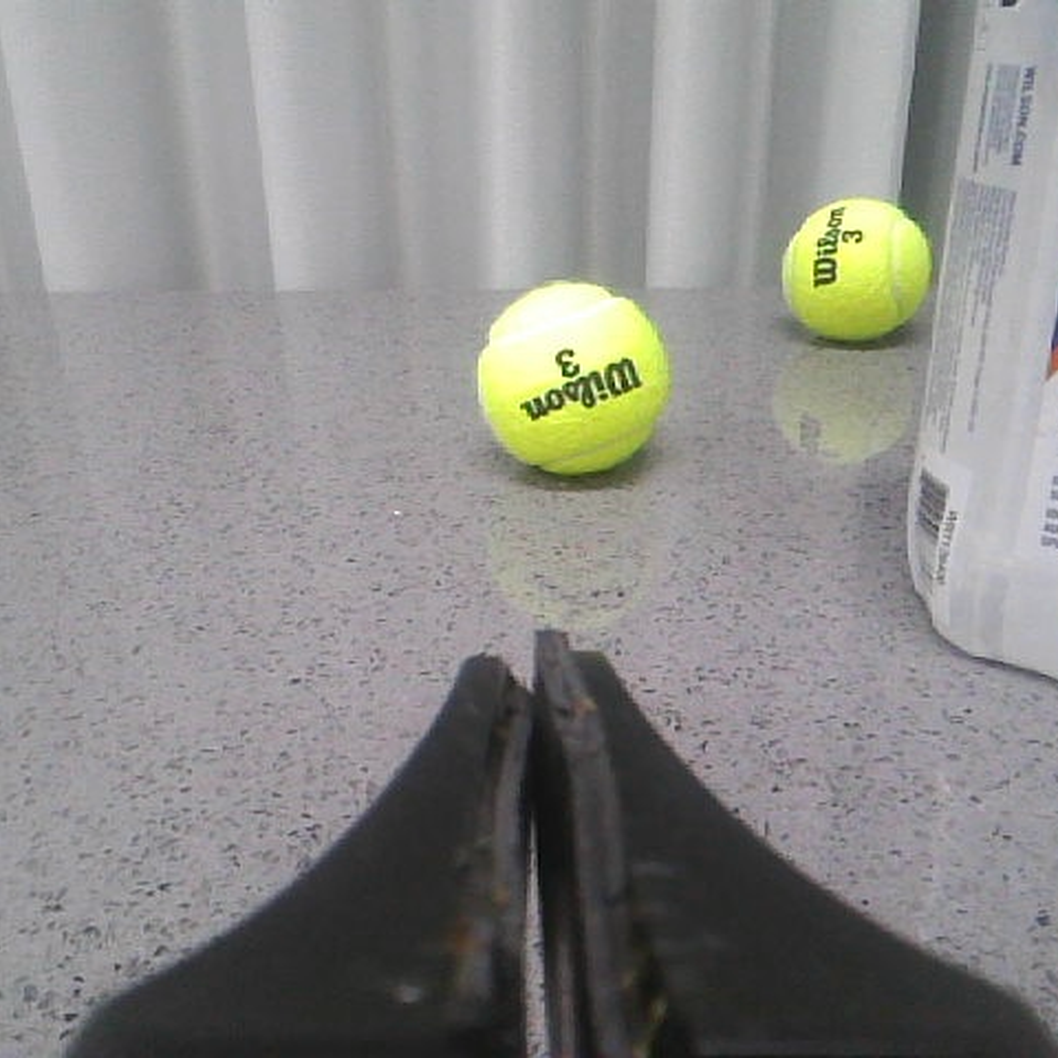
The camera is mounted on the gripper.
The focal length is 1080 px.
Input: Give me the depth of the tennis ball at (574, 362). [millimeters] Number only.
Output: 359
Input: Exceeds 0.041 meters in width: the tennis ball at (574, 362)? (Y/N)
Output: Y
